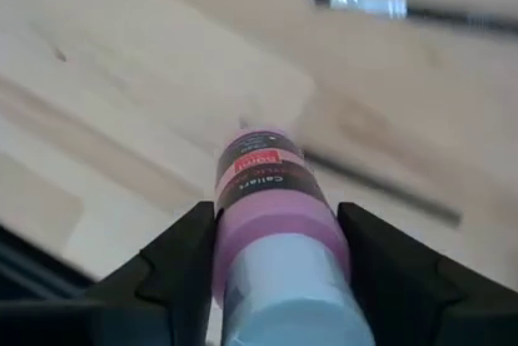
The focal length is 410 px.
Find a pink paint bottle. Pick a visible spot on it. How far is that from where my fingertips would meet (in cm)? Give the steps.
Where the fingertips would meet: at (281, 220), depth ≈ 10.9 cm
Pink paint bottle: at (295, 331), depth ≈ 6.7 cm
Forward = object depth - fingertip depth = 6.7 - 10.9 = -4.2 cm
Right of the fingertips ≈ -0.2 cm
Down from the fingertips ≈ 1.1 cm
Distance = √(forward² + right² + down²) = √((-4.2)² + (-0.2)² + 1.1²) = 4.3 cm
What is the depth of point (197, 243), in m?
0.079
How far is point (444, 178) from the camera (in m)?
0.238
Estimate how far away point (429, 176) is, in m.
0.239
